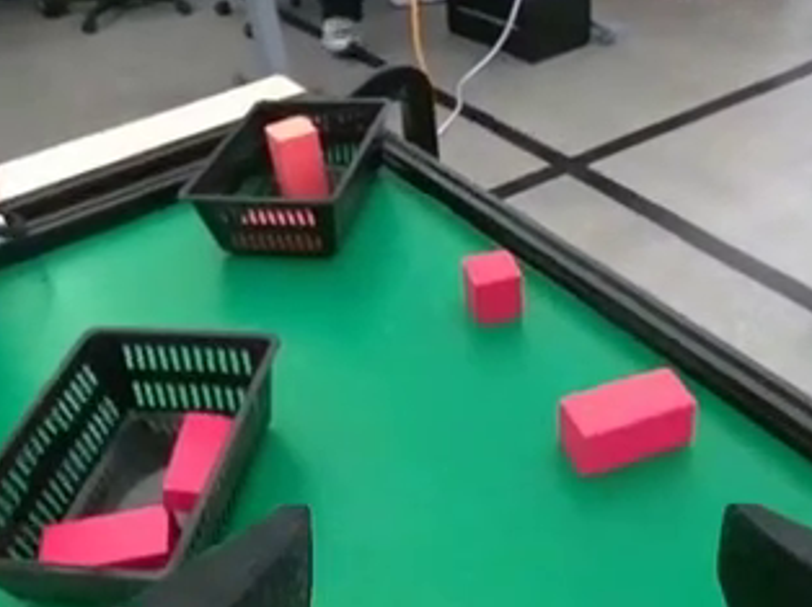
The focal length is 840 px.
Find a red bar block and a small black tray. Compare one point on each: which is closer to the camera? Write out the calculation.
Red bar block: pixel (492, 275), depth: about 49.9 cm
Small black tray: pixel (89, 445), depth: about 43.8 cm
Comparison: 43.8 < 49.9
Closer to the camera: small black tray
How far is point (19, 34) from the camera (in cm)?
364.0
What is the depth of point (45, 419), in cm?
41.0
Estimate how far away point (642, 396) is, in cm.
41.3
